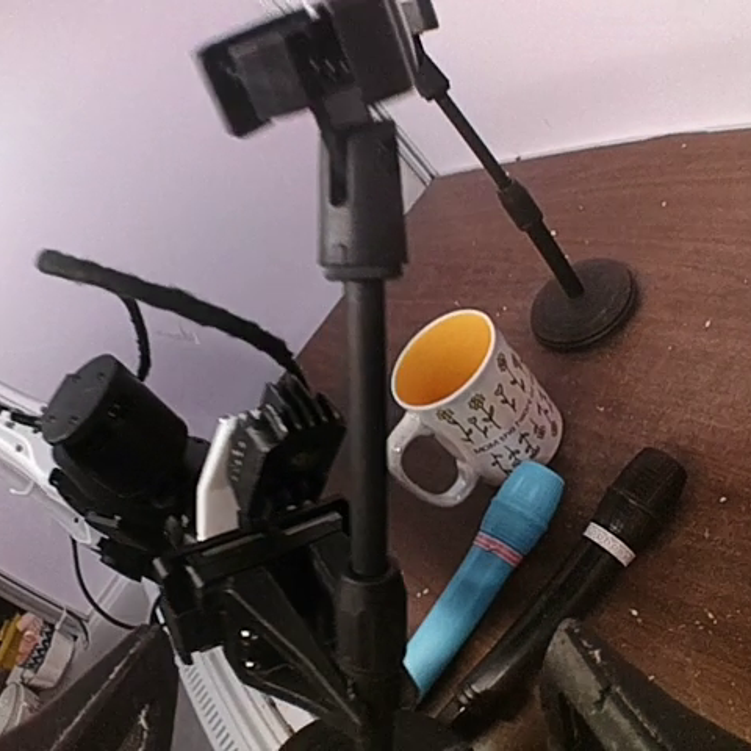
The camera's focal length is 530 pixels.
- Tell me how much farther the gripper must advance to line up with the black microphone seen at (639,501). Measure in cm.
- roughly 16.1 cm
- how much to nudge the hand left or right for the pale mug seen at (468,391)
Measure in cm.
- 7.3 cm right
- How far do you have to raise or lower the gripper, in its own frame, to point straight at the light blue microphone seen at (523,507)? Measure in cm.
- 13.2 cm down
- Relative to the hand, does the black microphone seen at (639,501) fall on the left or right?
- right
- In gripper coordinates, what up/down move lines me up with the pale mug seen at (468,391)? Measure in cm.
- 5.8 cm down
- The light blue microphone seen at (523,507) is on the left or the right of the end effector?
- right
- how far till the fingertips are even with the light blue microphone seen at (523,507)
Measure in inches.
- roughly 8.3 in
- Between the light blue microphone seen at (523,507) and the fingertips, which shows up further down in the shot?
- the fingertips
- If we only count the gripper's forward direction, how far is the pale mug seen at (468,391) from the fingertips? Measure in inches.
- roughly 9.3 in
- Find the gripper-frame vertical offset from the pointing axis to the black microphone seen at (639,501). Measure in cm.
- 9.5 cm down
